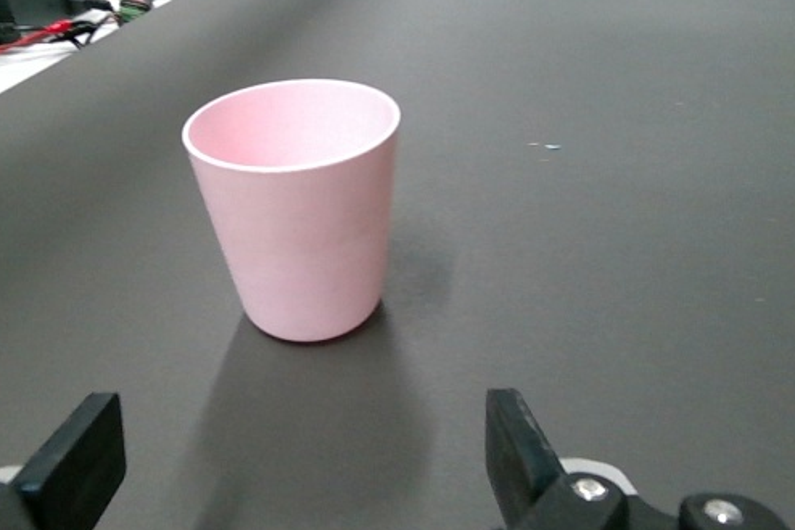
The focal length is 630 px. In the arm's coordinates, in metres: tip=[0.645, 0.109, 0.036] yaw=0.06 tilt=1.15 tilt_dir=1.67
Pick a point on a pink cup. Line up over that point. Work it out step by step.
Pink cup: pixel (298, 240)
Spot straight below the gripper: (322, 510)
Gap right in the image ≈ -0.003 m
Gap up in the image ≈ 0.059 m
Image right, in the arm's axes = (cos(yaw), sin(yaw)) = (cos(0.06), sin(0.06)) = (0.998, 0.060)
Image up, in the arm's axes = (-sin(yaw), cos(yaw)) = (-0.060, 0.998)
Move = gap right * image right + gap up * image up = -0.003 * (0.998, 0.060) + 0.059 * (-0.060, 0.998) = (-0.007, 0.059) m
New position = tip + move = (0.645, 0.109) + (-0.007, 0.059) = (0.638, 0.168) m
Length of the move = sqrt((-0.007)^2 + 0.059^2) = 0.059 m
Lined up already (within 0.02 m)? 0.059 >= 0.02, so no
